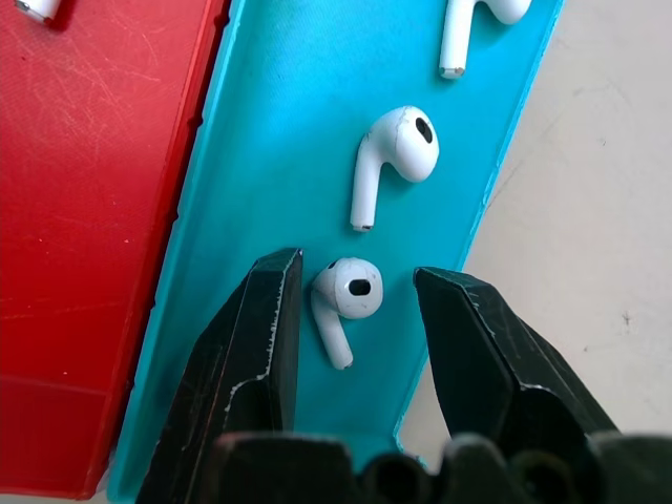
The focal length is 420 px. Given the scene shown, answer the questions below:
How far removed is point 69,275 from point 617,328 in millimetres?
154

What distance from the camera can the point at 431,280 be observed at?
0.323 feet

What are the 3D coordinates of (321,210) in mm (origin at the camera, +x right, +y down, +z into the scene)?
(-2, -10, 100)

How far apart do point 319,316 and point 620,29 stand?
0.111 metres

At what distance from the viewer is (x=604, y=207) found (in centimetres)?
12.1

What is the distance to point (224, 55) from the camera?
74 millimetres

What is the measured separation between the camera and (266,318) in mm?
72

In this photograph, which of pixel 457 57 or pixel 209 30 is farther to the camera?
pixel 457 57

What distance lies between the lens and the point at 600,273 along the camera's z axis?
4.89 inches

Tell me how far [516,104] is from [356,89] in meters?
0.043

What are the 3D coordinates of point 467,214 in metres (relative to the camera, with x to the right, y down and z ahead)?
(0.036, -0.010, 0.110)

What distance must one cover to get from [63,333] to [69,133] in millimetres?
44

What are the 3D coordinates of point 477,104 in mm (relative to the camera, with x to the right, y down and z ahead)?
(37, -37, 105)

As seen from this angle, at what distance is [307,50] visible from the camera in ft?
0.304

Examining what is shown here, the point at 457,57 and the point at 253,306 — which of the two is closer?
the point at 253,306

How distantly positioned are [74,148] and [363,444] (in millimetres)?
100

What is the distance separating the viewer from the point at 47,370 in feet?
0.312

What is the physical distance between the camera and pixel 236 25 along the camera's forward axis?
3.04 inches

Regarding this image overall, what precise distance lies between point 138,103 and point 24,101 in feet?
0.071

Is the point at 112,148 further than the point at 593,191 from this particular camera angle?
No

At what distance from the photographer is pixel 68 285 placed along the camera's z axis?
0.303ft
